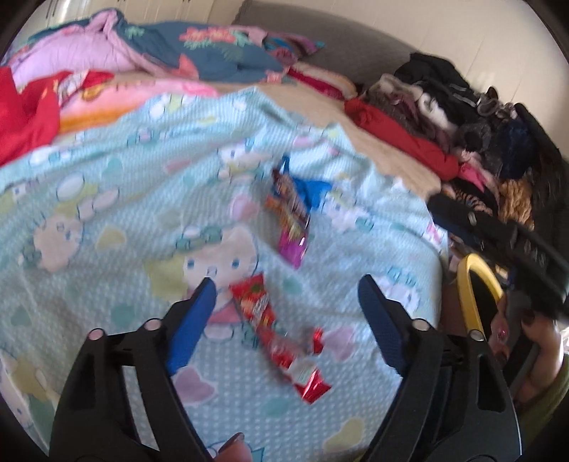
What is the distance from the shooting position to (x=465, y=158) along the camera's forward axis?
2.161 feet

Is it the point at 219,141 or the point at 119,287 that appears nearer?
the point at 119,287

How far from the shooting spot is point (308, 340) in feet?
0.50

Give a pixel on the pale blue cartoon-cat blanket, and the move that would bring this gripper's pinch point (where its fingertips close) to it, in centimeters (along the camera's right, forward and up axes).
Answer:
[117,199], offset (-17.0, 4.5, 6.2)

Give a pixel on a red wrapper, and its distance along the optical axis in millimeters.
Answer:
(283, 356), 130 millimeters

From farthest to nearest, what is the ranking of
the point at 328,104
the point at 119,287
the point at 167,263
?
the point at 328,104, the point at 167,263, the point at 119,287

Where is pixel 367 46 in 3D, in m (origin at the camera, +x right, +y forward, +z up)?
(0.557, 1.017, 1.205)

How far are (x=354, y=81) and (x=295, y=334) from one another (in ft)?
4.99

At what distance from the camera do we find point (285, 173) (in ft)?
0.75

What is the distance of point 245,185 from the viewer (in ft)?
0.77

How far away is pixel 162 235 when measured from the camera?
17.3 cm

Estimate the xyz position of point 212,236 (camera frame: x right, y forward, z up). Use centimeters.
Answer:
(-6.5, 19.1, -0.9)

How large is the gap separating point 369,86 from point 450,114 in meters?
0.66

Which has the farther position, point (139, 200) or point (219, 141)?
point (219, 141)

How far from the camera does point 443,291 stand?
0.908 feet

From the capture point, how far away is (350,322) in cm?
17.1

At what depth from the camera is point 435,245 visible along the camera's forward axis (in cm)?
30.7

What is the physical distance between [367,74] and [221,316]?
1.55 meters

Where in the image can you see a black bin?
(469, 302)

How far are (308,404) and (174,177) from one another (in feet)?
0.80
